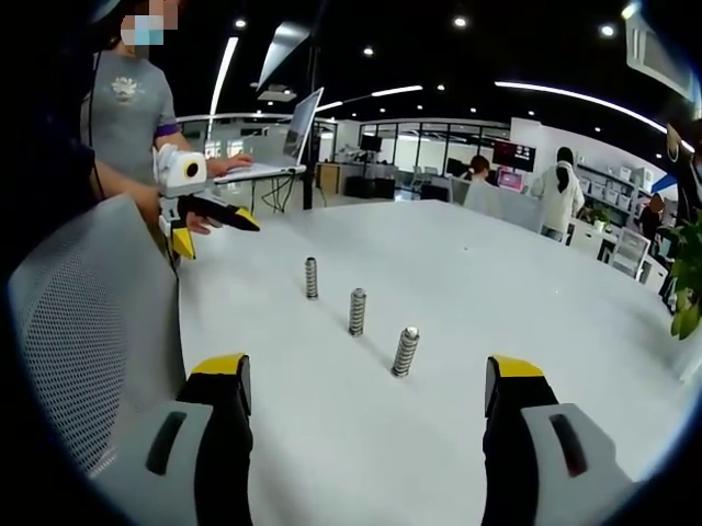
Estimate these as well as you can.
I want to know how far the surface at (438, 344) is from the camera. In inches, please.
9.8 inches
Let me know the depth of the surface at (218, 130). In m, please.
4.515 metres
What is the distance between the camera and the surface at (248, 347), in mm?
219 millimetres
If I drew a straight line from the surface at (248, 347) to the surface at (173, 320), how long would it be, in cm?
16.4 centimetres
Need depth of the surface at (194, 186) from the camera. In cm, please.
27.8 centimetres
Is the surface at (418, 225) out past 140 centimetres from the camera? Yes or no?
no
